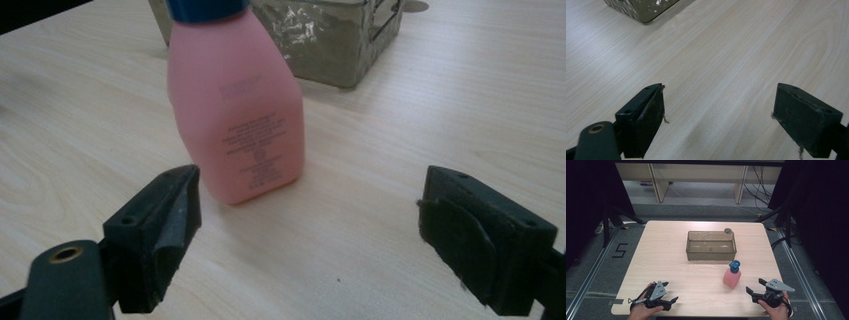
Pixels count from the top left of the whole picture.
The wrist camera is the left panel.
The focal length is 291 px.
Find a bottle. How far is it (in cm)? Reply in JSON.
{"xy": [240, 126], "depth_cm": 15.0}
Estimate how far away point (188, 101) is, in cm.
14.1
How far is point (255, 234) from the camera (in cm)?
18.2
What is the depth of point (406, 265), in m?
0.16
